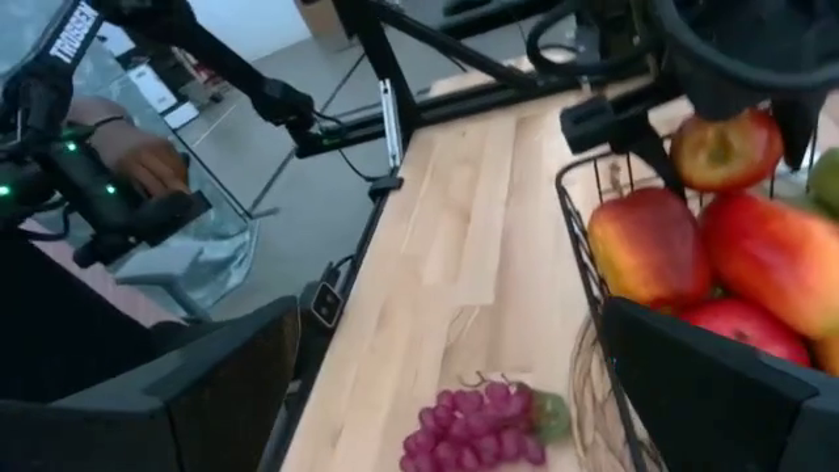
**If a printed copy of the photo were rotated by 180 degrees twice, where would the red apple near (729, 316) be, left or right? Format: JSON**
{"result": "right"}

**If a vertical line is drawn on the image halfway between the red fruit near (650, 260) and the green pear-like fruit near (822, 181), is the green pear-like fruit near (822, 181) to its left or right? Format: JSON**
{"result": "right"}

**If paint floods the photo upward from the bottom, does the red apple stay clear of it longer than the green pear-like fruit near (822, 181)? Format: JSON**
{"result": "no"}

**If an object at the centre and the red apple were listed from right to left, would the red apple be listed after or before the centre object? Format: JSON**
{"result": "before"}

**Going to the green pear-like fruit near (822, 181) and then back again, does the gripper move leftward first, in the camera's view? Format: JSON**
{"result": "no"}

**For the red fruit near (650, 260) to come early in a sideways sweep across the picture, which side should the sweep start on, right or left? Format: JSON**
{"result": "right"}

